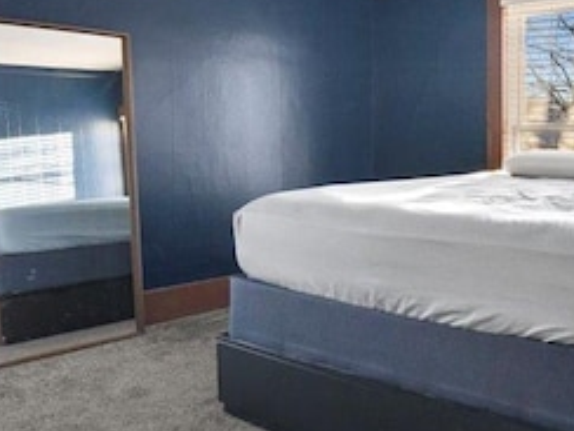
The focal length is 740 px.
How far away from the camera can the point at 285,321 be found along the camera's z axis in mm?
2722

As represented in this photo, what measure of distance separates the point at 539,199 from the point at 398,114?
99.1 inches

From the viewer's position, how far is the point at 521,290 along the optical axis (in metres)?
1.99

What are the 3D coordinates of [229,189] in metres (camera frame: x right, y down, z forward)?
(-0.32, -0.17, 4.63)

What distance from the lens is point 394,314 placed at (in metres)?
2.36

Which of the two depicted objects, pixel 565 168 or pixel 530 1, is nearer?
pixel 565 168

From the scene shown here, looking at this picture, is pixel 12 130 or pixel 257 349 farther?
pixel 12 130

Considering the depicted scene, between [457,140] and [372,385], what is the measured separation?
8.97 feet

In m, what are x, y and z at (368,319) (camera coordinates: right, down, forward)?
(0.27, 0.33, 2.43)

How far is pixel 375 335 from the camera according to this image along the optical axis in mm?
2414

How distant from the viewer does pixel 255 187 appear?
187 inches

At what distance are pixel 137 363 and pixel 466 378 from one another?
6.33 feet

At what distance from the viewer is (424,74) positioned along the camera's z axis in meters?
4.95

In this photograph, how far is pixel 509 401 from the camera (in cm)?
207

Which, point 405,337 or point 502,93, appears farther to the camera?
point 502,93

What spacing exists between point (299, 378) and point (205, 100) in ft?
7.40

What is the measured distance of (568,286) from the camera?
1.89 meters

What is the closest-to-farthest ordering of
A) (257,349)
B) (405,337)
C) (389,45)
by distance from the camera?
1. (405,337)
2. (257,349)
3. (389,45)

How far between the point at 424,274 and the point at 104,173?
2.33 m

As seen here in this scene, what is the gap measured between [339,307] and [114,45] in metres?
2.22

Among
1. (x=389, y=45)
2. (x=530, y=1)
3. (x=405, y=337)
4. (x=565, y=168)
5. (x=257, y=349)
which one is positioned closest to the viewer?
(x=405, y=337)

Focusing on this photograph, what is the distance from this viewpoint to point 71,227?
4.02m

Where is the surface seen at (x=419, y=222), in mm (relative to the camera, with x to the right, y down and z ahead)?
(411, 23, 2265)
